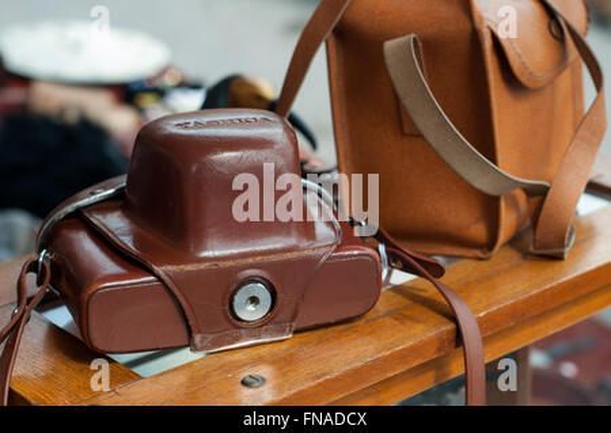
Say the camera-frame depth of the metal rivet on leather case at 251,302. I'd say 59.8 centimetres.
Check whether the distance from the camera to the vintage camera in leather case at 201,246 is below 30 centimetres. No
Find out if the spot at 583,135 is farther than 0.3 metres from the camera Yes
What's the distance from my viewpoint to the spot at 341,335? It's 62.3 centimetres away.
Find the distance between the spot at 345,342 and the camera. Its depth is about 61.7 centimetres.
